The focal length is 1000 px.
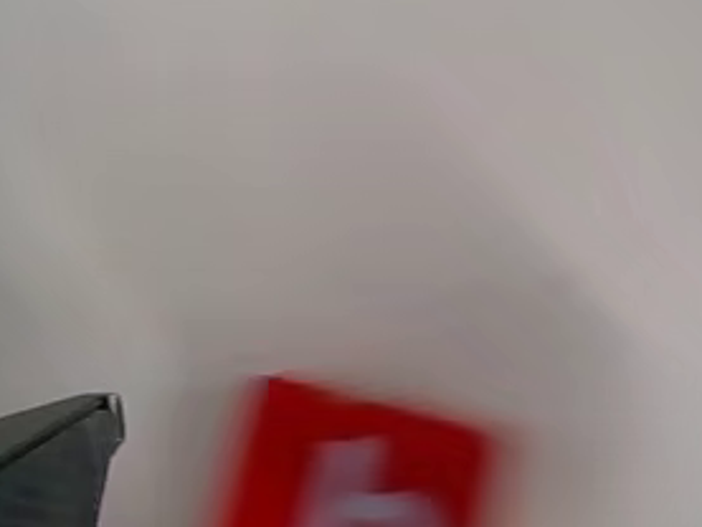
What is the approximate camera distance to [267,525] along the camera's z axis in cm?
12.0

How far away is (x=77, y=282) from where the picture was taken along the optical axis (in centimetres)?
14.4

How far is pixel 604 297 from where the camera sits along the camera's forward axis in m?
0.14

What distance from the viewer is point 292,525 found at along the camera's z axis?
12.0cm

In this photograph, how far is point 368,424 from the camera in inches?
4.99

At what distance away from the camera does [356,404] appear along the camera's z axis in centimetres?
12.9

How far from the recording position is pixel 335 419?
12.7 cm

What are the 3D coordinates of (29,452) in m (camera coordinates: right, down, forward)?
(-0.026, 0.015, 0.082)

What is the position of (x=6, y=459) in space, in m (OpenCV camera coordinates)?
(-0.027, 0.015, 0.078)

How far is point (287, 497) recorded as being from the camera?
4.77 inches

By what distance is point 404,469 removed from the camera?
125 millimetres
